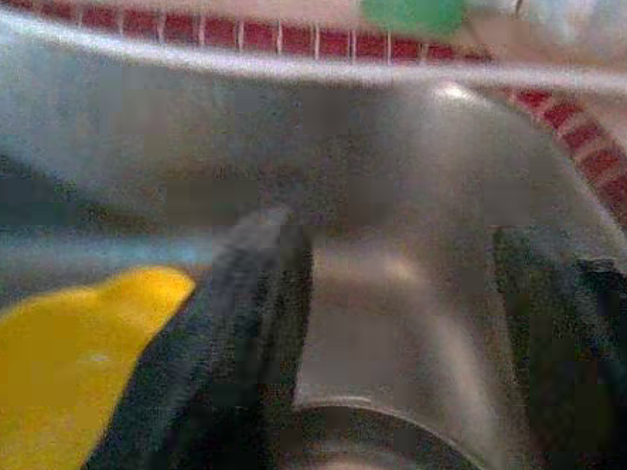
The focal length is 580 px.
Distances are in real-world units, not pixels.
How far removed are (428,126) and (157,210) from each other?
0.152 m

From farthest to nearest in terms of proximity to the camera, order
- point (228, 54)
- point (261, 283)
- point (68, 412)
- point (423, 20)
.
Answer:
point (423, 20) > point (228, 54) > point (68, 412) > point (261, 283)

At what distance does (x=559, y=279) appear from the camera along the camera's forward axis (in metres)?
0.073

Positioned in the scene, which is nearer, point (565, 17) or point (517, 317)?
point (517, 317)

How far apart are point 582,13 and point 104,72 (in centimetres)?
24.0

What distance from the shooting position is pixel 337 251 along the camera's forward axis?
0.334 metres

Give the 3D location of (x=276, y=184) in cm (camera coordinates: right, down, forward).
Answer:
(-2.0, -2.8, 30.7)

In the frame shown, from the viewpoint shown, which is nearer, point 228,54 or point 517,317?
point 517,317

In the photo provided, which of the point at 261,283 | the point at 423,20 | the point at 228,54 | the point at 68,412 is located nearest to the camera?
the point at 261,283

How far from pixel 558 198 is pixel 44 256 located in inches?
10.35

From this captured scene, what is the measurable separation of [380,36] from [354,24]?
0.022 metres

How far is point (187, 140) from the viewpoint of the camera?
28.7cm

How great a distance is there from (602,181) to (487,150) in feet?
0.199

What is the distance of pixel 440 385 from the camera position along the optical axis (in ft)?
0.962

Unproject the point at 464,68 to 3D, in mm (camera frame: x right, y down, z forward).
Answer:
(74, -82, 268)

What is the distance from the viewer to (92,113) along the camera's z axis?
0.902ft

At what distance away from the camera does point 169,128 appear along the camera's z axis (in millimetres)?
282

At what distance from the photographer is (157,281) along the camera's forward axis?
0.895ft

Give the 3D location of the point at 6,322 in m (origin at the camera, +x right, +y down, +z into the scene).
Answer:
(-0.127, 0.036, 0.244)

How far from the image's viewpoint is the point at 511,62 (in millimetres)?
294

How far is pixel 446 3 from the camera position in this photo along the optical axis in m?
0.293

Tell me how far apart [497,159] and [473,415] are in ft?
0.407

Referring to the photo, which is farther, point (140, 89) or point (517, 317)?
point (140, 89)
